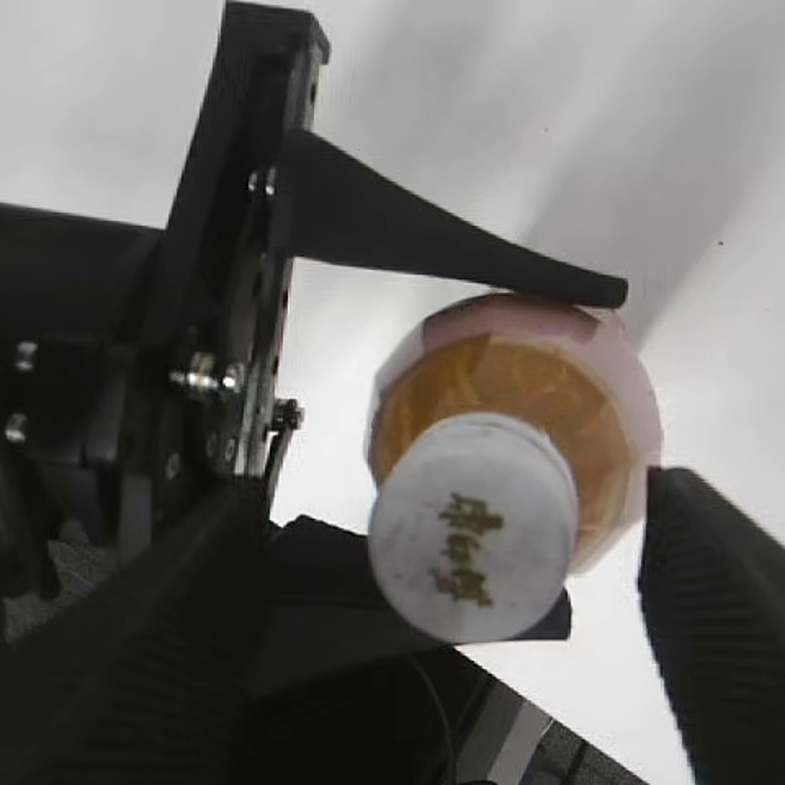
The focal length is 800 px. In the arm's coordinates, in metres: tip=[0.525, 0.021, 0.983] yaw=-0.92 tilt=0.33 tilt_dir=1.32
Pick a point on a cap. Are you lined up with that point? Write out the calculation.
Cap: at (473, 527)
Where the gripper would land: (457, 529)
Offset right in the picture ≈ 0.004 m
Offset up in the picture ≈ 0.004 m
Picture right, in the arm's axes = (cos(yaw), sin(yaw)) = (cos(-0.92), sin(-0.92)) = (0.606, -0.796)
Picture up, in the arm's axes = (-sin(yaw), cos(yaw)) = (0.796, 0.606)
Move = offset right · picture right + offset up · picture up = 0.004 · (0.606, -0.796) + 0.004 · (0.796, 0.606) = (0.006, -0.001) m
Goal = tip + move = (0.525, 0.021) + (0.006, -0.001) = (0.531, 0.020) m
Distance to move = √(0.006² + (-0.001)²) = 0.006 m
Lined up (within 0.02 m)? 0.006 < 0.02, so yes
